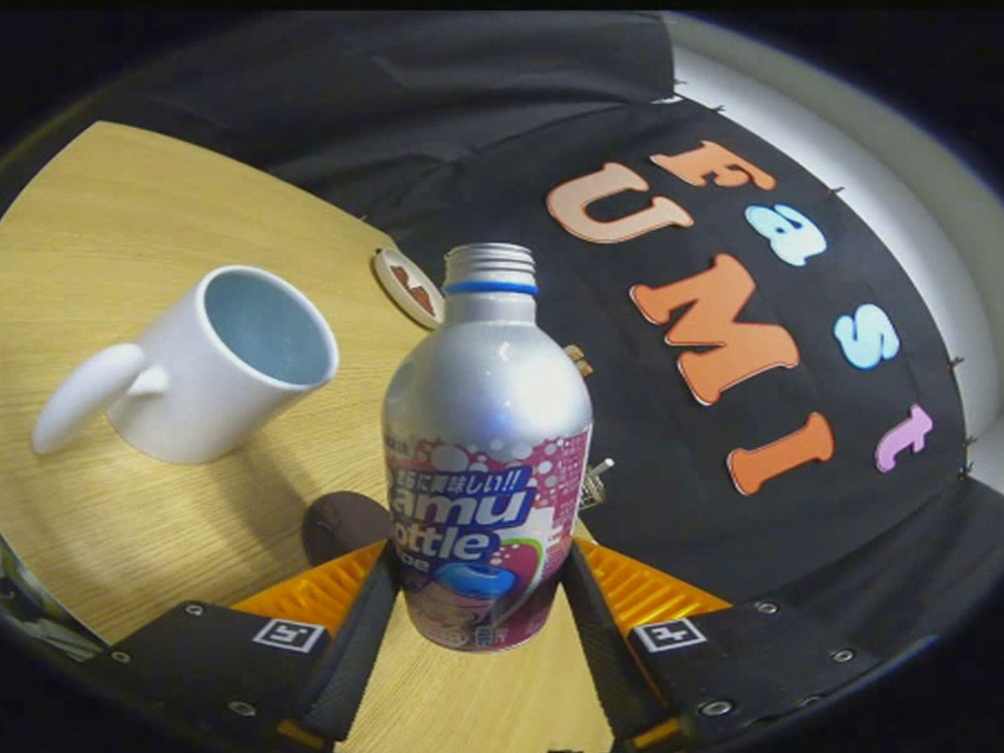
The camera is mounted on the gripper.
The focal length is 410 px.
**Question:** I'm wondering how far the white mug at 212,365 is from the small round coaster at 407,285. Give it in mm.
**Answer:** 556

**Question:** Identify the one closer to the camera: the silver aluminium bottle at 485,416 or the white mug at 212,365.
**Answer:** silver aluminium bottle

**Question:** What does the silver aluminium bottle at 485,416 measure across (mm)?
**Answer:** 60

**Question:** Distance between the silver aluminium bottle at 485,416 and the small metal clip at 595,480 please
Give it in mm.
**Answer:** 603

